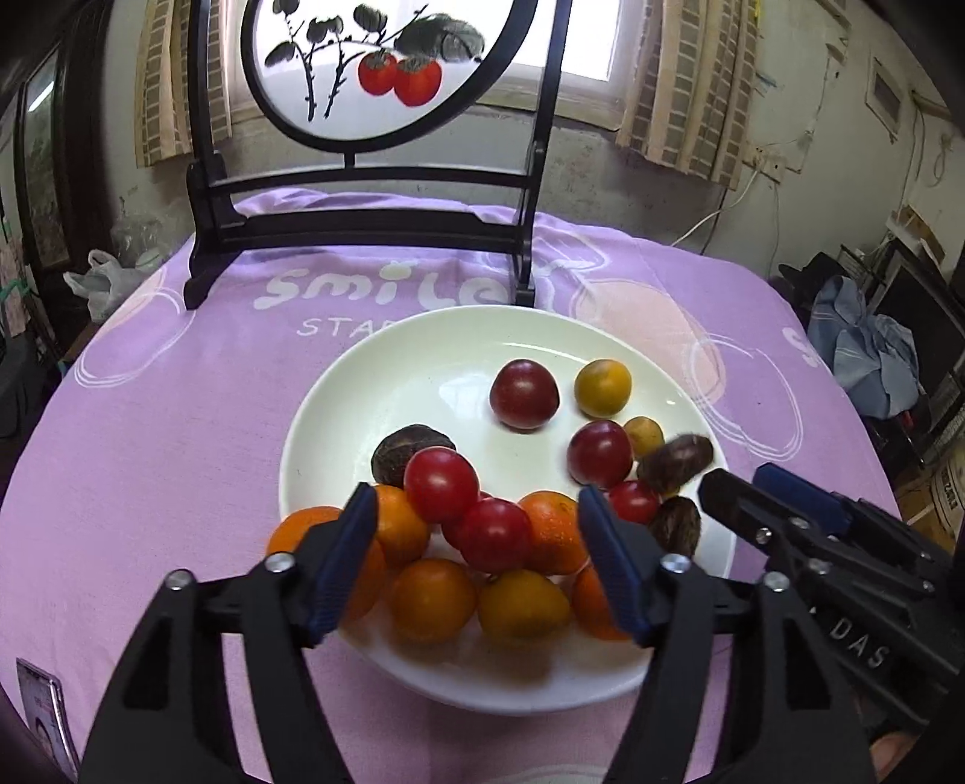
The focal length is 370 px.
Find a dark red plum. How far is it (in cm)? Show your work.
Position in the image: (524, 394)
Endpoints: (495, 377), (554, 415)
Size in pixels = √((554 - 495)² + (415 - 377)²) = 70 px
Real size ≈ 4.2 cm
Depth = focal length × real size / size in pixels = 370 × 4.2 / 70 = 22.2 cm
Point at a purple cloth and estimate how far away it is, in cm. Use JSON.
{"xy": [181, 423], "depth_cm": 20.2}
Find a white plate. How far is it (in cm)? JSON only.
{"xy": [338, 423], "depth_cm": 20.5}
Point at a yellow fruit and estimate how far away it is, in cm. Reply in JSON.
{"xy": [604, 388], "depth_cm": 22.5}
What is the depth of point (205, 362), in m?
0.240
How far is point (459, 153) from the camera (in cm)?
79.1
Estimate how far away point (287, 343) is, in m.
0.261
